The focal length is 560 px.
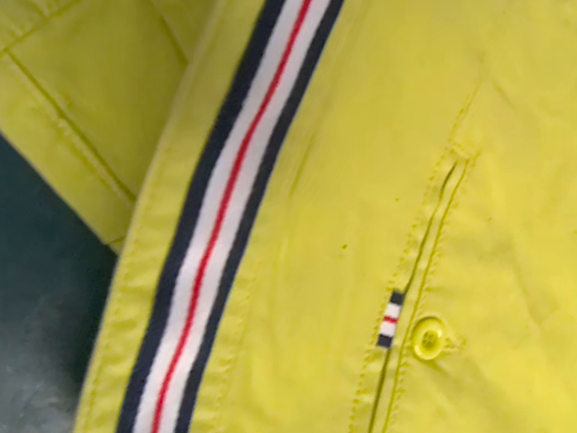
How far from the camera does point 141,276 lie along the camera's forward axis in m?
0.148

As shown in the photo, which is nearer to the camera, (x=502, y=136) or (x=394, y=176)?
(x=394, y=176)

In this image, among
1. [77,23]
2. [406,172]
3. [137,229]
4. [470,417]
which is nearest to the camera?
[137,229]

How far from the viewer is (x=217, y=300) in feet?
0.516

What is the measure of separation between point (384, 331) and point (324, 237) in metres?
0.042

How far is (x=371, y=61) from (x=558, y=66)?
0.280 feet

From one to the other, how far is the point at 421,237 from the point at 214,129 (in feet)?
0.274

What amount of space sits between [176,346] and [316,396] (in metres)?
0.054

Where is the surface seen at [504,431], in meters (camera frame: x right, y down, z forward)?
(0.093, 0.086, 0.220)

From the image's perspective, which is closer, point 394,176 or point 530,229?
point 394,176

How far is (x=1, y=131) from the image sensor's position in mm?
167

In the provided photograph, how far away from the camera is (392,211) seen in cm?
18.9

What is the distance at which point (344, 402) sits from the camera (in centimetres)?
18.7

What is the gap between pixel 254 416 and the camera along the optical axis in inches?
6.65

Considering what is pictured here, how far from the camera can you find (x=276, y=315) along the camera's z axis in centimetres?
17.1

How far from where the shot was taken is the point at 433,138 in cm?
19.4

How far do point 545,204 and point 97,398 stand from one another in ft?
0.584

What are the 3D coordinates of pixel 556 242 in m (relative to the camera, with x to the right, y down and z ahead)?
(0.114, 0.010, 0.223)

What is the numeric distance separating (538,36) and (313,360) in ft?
0.461

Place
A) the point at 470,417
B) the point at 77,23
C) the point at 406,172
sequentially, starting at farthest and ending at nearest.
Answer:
the point at 470,417, the point at 406,172, the point at 77,23

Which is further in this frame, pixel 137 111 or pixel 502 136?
pixel 502 136

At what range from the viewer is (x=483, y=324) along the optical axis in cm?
21.2

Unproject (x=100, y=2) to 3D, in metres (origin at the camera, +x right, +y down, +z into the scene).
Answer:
(-0.050, -0.053, 0.171)
